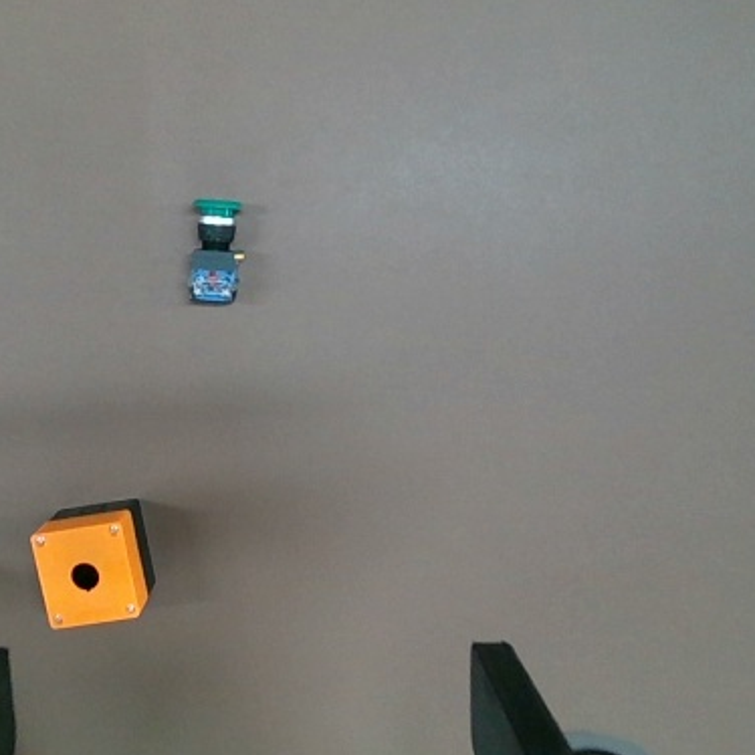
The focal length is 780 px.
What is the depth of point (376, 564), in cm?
65.7
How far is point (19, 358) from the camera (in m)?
0.64
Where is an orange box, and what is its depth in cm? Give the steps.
Position in the image: (93, 548)
Opposite edges: (39, 576), (148, 554)
Apparent size = sqrt((148 - 39)^2 + (576 - 554)^2) = 111 px
Real size ≈ 8.5 cm
Distance = focal length * real size / apparent size = 780 * 8.5 / 111 = 59.7 cm
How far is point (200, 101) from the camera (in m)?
0.61
